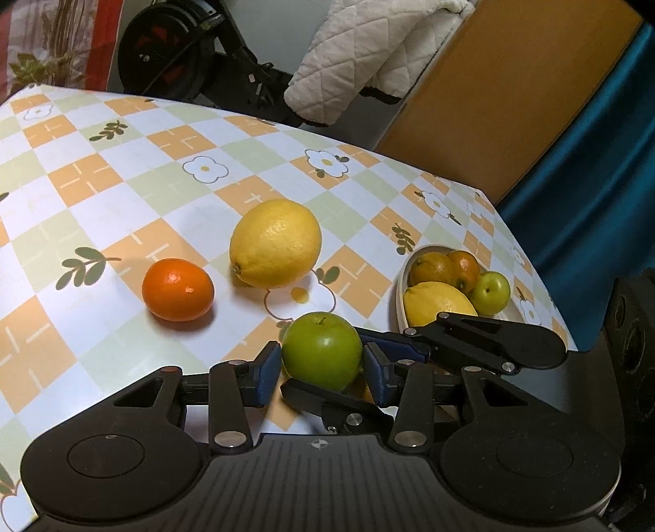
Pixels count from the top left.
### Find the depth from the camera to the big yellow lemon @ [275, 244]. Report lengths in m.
From the lens, the big yellow lemon @ [275, 244] is about 0.172 m away.

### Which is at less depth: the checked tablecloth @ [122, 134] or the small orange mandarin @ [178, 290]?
Of the two, the checked tablecloth @ [122, 134] and the small orange mandarin @ [178, 290], the one nearest the camera is the small orange mandarin.

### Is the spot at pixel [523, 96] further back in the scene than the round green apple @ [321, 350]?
yes

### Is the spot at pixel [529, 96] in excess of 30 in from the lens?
no

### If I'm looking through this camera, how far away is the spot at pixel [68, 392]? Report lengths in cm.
The z-distance from the camera to the spot at pixel [68, 392] is 11.1 cm.

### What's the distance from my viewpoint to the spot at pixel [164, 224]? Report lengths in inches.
Along the camera's viewing axis, the spot at pixel [164, 224] is 7.9 in out.

